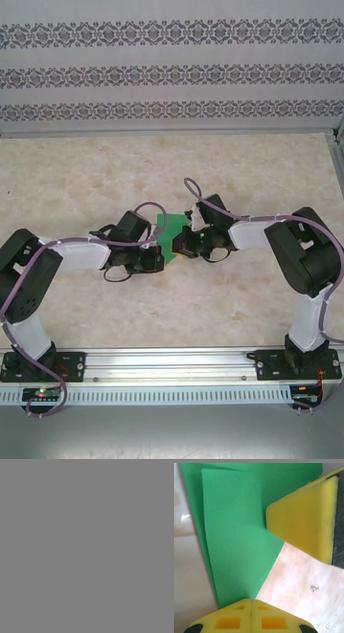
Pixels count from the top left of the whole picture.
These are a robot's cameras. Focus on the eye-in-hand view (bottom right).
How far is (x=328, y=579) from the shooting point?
14.4 centimetres

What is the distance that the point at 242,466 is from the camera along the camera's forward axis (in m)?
0.08

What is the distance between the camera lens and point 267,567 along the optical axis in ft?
0.32

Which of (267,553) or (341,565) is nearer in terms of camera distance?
(341,565)

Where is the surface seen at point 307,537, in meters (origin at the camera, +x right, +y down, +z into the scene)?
(0.020, -0.004, 0.065)

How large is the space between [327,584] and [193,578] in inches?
4.69

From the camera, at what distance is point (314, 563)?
0.13 metres

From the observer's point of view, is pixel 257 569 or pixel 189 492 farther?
pixel 257 569

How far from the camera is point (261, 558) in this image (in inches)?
3.71

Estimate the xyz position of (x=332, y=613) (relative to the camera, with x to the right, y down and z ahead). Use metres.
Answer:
(0.075, 0.066, 0.160)

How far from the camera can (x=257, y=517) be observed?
0.289ft

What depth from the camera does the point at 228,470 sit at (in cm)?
7.4

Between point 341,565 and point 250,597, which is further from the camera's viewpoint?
point 250,597

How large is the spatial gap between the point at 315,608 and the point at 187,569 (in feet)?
0.38

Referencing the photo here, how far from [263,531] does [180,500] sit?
47mm

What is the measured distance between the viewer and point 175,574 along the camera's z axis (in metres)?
0.07

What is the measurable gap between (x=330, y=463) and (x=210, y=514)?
10.3 centimetres
